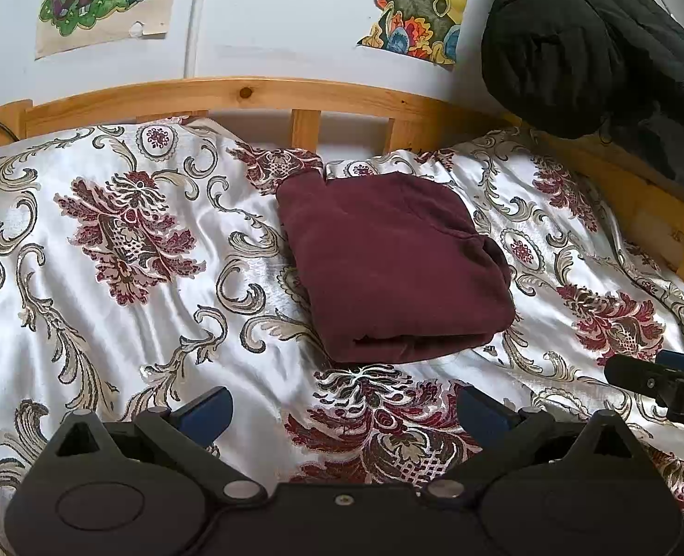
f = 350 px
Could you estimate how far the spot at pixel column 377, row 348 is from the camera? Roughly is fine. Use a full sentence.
The estimated depth of the spot at pixel column 377, row 348 from the camera is 258 mm.

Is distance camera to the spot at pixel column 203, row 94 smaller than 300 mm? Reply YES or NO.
NO.

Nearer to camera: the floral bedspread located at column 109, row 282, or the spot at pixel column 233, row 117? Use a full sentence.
In this photo, of the floral bedspread located at column 109, row 282 and the spot at pixel column 233, row 117, the one closer to the camera is the floral bedspread located at column 109, row 282.

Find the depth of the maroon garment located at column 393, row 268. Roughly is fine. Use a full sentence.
The maroon garment located at column 393, row 268 appears at a camera distance of 304 mm.

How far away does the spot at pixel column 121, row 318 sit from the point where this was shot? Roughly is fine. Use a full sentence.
The spot at pixel column 121, row 318 sits 235 mm from the camera.

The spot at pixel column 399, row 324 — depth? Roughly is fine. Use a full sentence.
The spot at pixel column 399, row 324 sits 258 mm from the camera.

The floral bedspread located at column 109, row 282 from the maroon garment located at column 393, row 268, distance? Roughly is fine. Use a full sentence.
The distance from the floral bedspread located at column 109, row 282 to the maroon garment located at column 393, row 268 is 247 mm.

